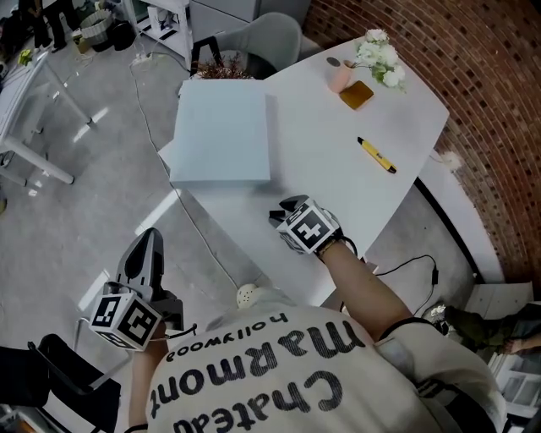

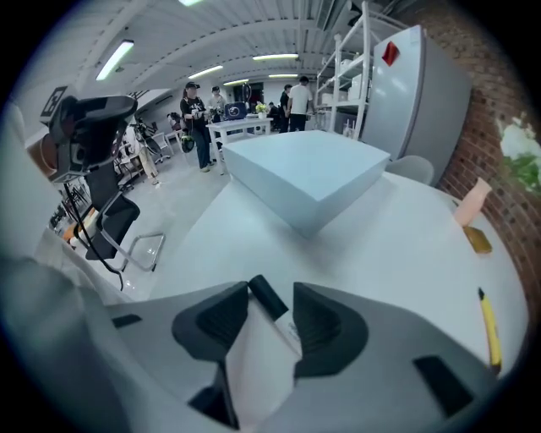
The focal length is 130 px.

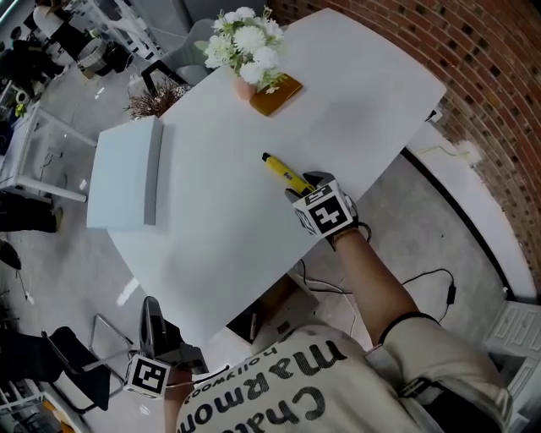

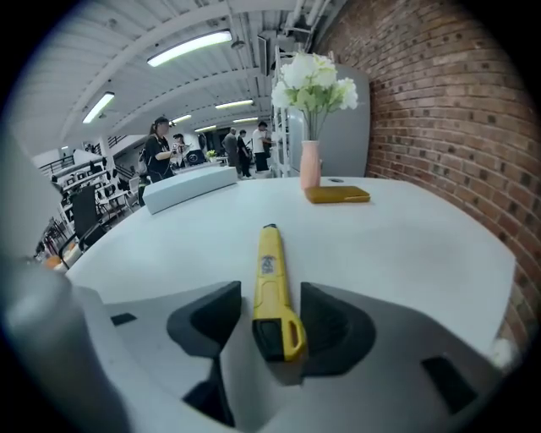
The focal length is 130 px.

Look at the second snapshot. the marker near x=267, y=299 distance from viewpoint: 0.09 m.
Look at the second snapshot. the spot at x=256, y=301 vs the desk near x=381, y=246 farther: The desk near x=381, y=246.
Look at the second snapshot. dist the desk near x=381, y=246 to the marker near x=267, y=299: 0.15 m.
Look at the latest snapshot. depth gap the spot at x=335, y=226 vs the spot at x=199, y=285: 0.08 m.
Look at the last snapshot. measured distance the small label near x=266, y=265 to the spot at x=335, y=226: 0.14 m.
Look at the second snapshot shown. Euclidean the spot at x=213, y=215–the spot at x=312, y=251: 0.14 m.
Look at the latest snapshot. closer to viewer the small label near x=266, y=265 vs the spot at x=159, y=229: The small label near x=266, y=265.
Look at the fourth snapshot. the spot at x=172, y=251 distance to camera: 0.17 m.
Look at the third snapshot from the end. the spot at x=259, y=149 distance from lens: 0.20 m.
